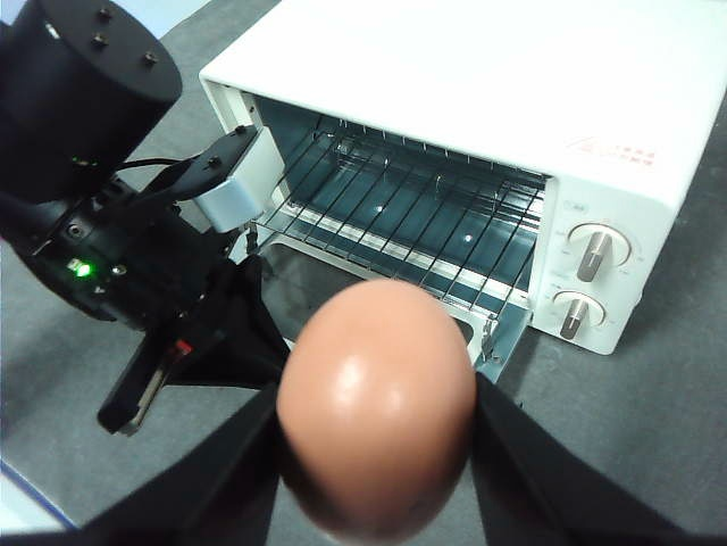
Q1. By what amount is the surface at column 457, row 59 deeper than the reddish-brown egg at column 375, row 388?
A1. about 28.1 centimeters

Q2. Guess how far the open oven at column 511, row 92 is from the lens.
A2. about 34.2 centimeters

Q3. camera to the surface at column 467, row 148 distance pls
A3. about 32.2 centimeters

Q4. Measured from the camera, is the surface at column 250, row 68 farther than the surface at column 130, row 65? Reply YES or NO.
A4. YES

Q5. Camera distance of the surface at column 268, row 226?
A5. about 54.9 centimeters

